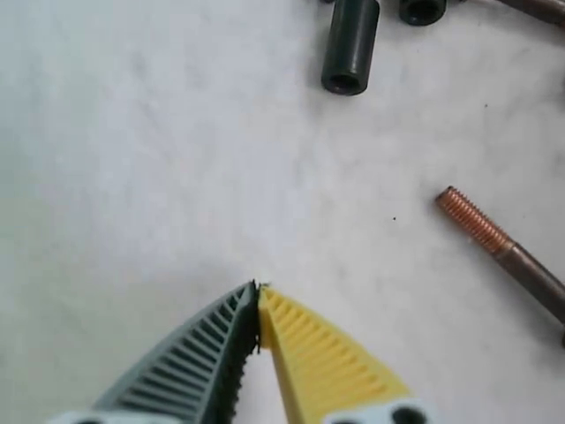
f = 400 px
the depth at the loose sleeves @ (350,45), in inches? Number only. 5.9
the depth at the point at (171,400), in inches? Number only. 3.3
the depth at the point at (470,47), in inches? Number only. 6.6
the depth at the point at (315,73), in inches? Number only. 6.6
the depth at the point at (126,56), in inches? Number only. 6.7
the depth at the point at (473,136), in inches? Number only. 6.3
